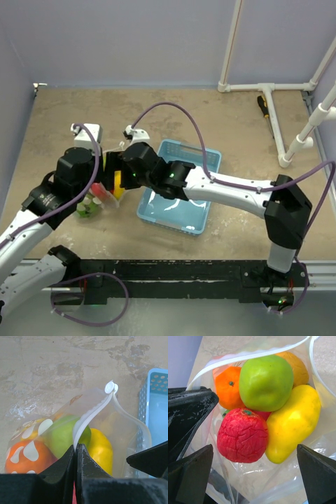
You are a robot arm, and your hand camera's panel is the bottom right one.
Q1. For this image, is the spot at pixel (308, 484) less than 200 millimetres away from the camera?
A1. Yes

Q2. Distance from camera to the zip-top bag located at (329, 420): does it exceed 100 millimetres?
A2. Yes

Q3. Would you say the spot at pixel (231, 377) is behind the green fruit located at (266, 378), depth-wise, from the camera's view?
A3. Yes

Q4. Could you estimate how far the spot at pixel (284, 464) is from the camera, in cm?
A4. ~30.7 centimetres

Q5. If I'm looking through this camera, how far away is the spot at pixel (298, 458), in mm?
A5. ~141 millimetres

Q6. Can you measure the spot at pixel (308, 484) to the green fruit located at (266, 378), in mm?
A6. ~109 millimetres

